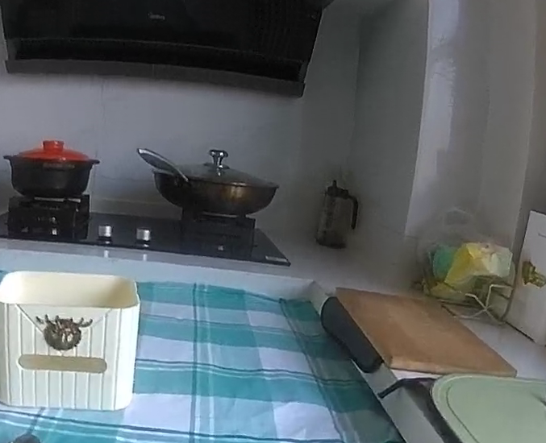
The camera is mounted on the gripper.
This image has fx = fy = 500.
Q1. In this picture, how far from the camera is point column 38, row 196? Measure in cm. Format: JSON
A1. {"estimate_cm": 113.1}

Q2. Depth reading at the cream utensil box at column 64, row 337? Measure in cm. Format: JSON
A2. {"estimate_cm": 46.5}

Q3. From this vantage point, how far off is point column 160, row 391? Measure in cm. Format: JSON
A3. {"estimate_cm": 56.0}

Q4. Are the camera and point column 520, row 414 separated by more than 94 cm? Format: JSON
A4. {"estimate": false}

